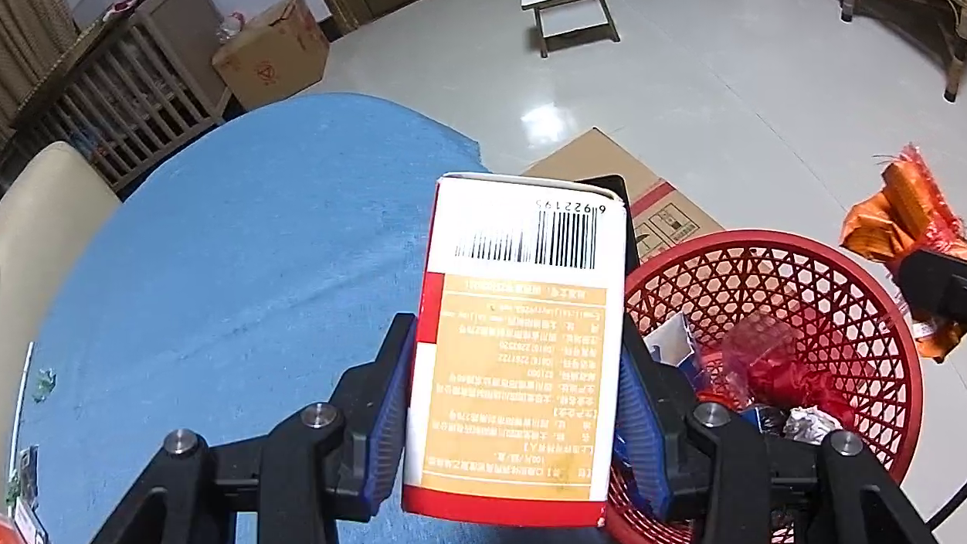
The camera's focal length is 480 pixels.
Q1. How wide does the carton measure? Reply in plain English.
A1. The carton measures 4.2 cm across.

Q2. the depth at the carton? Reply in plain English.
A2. The depth of the carton is 9.2 cm.

